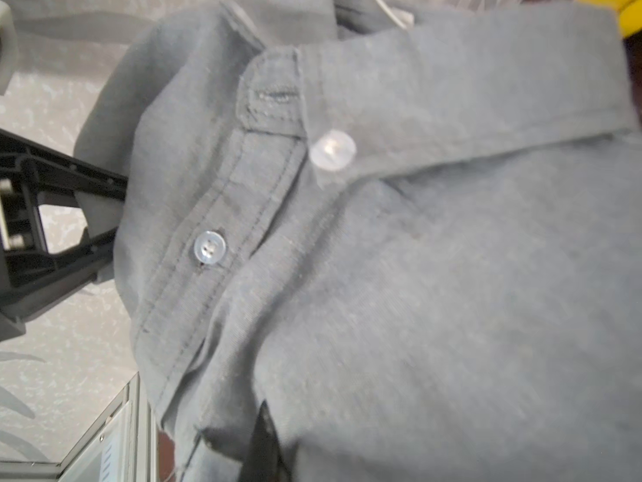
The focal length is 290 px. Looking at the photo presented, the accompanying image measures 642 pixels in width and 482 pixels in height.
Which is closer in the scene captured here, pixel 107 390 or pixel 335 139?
pixel 335 139

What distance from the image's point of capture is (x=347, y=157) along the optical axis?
0.09m

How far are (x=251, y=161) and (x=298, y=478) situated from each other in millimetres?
89

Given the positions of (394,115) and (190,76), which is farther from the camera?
(190,76)

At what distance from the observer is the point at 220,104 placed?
117 mm

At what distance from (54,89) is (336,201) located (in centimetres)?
30.8

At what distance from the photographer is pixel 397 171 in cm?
8.5

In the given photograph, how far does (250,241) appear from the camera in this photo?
10.0 centimetres

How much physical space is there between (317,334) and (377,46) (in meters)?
0.08

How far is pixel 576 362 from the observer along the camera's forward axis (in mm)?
70

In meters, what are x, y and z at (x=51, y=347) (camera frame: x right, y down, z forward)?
(-0.367, 0.135, 0.352)

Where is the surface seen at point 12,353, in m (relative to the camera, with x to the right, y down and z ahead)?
(-0.403, 0.137, 0.332)

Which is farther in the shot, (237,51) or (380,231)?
(237,51)

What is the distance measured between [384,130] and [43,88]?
319mm

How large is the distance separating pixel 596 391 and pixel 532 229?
0.03 m

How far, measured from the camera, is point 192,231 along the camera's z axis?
10.7cm

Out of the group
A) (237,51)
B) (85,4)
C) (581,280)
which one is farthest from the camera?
(85,4)

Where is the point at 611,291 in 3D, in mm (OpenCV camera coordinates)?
(61, 10, 71)

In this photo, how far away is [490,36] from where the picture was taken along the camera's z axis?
0.09 meters

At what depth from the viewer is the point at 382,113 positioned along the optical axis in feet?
0.29

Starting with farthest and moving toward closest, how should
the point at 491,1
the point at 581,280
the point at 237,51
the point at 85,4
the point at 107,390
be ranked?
the point at 107,390 → the point at 491,1 → the point at 85,4 → the point at 237,51 → the point at 581,280

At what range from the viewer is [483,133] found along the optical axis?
8.3 cm

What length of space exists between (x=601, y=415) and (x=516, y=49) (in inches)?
3.33
